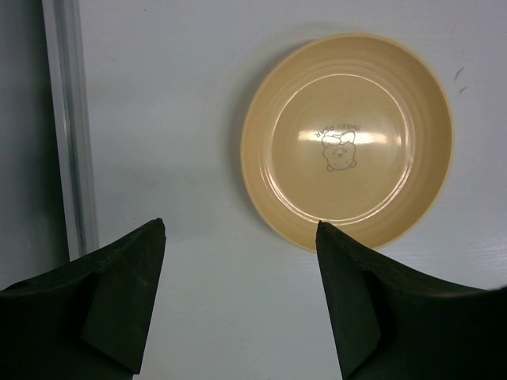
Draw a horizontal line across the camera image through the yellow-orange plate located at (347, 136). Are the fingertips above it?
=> no
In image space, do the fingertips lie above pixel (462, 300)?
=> yes
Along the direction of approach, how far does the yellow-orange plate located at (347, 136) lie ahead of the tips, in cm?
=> 14.6 cm
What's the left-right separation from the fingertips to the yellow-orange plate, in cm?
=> 9.4 cm right
